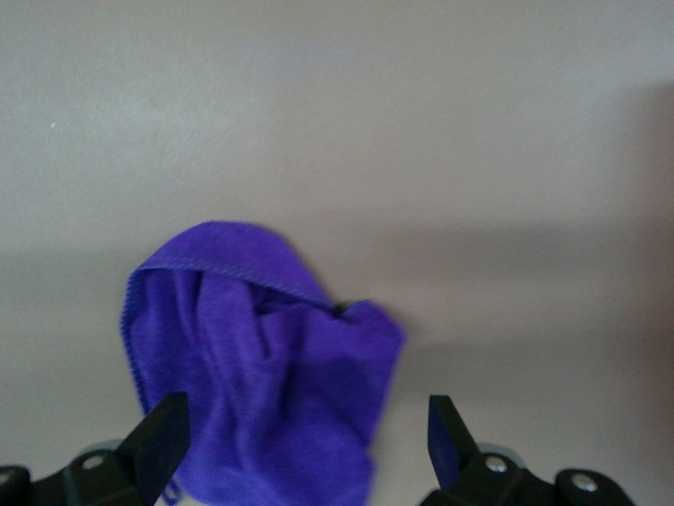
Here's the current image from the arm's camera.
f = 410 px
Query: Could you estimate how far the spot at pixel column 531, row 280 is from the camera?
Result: ~224 mm
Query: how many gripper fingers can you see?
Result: Two
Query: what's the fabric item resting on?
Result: It's resting on a smooth, pale greyish surface.
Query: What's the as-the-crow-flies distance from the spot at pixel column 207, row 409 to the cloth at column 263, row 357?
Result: ~63 mm
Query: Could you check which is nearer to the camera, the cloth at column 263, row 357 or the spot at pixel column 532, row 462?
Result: The cloth at column 263, row 357
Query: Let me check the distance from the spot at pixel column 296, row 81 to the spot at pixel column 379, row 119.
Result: ~47 mm
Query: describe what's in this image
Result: A crumpled purple-blue cloth lies on a plain pale surface, with two black gripper fingers at the bottom edge of the frame.
